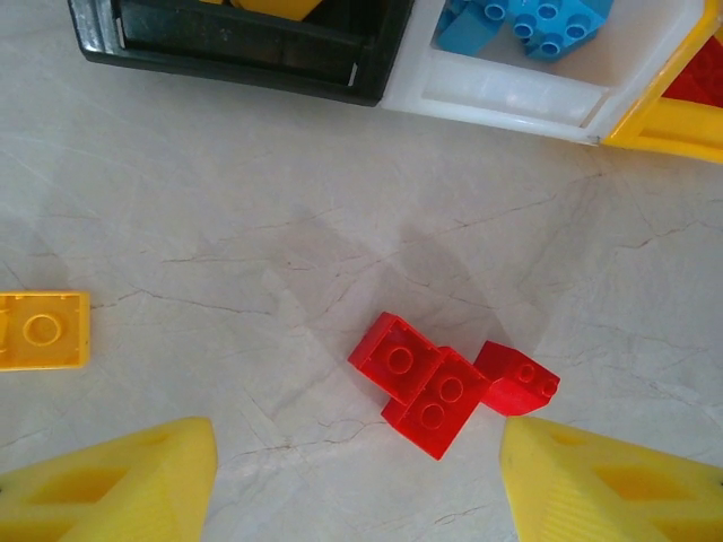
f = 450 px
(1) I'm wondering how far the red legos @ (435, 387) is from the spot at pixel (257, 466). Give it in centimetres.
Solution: 9.6 cm
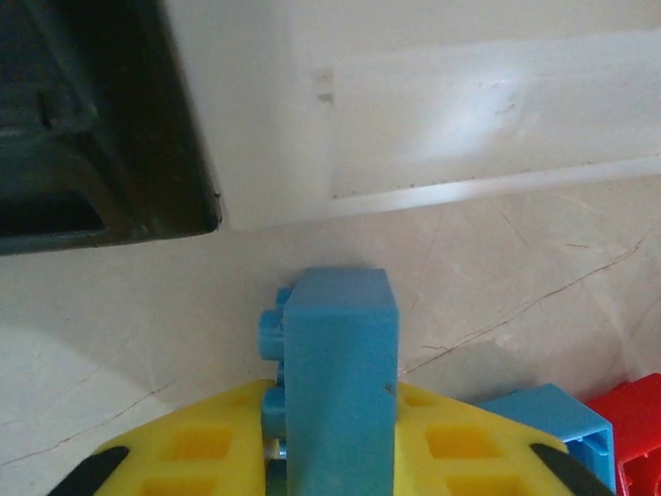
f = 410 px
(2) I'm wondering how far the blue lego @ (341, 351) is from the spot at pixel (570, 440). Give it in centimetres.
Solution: 6.1 cm
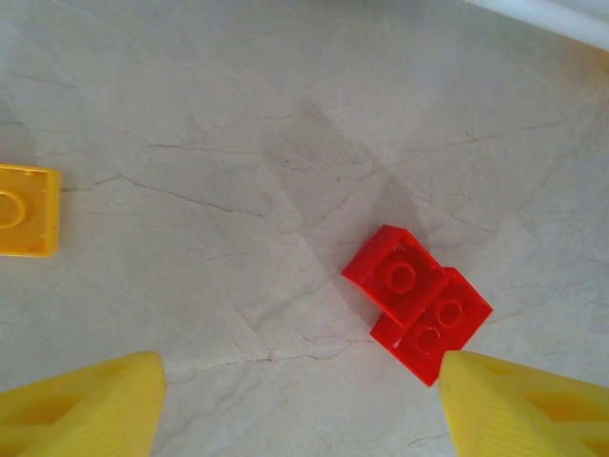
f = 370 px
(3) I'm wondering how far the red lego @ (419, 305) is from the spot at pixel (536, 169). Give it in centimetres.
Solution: 10.6 cm
